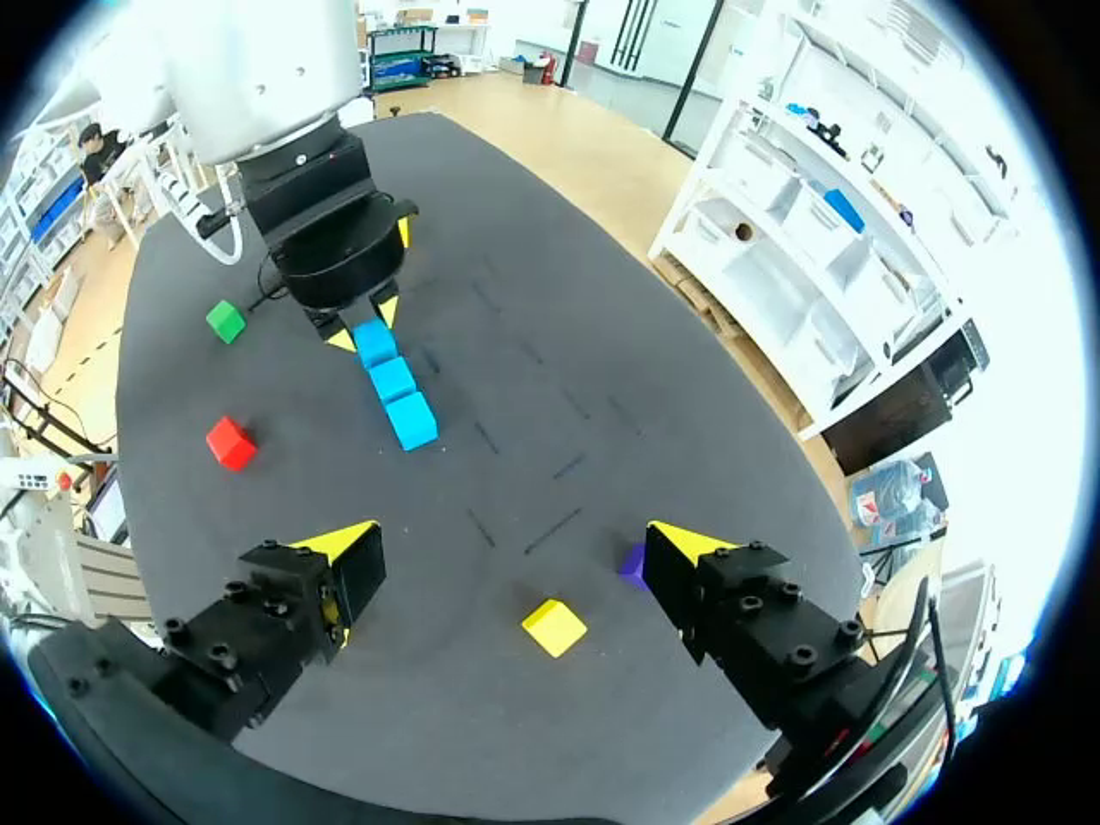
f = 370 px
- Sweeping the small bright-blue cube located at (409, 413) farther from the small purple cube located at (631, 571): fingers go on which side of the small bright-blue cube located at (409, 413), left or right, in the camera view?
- Right.
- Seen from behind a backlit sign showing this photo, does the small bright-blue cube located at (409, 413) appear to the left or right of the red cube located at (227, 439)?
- Left.
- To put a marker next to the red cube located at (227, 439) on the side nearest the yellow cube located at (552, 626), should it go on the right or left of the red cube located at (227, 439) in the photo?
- Right.
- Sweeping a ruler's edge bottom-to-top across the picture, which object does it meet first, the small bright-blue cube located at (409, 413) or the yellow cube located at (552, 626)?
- The yellow cube.
